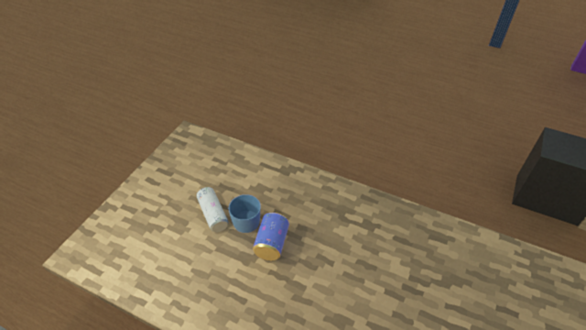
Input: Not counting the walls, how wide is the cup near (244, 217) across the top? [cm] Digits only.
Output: 8.4
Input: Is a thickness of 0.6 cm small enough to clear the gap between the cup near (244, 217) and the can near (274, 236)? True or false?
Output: true
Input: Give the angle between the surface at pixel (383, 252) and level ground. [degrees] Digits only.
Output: 0
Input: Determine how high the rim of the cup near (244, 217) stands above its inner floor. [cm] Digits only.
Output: 6.5
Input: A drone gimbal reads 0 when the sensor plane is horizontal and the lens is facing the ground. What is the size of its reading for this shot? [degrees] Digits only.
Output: 43
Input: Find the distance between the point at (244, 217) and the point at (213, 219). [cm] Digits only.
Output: 9.9
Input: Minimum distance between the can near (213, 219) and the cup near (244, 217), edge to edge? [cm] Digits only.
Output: 1.0
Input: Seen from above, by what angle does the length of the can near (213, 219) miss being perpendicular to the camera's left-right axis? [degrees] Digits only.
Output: 26
